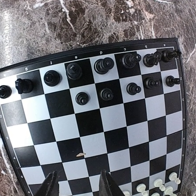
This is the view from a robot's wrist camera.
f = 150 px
The Euclidean distance from the gripper fingertips to the board near 91,120 is 10.1 centimetres.
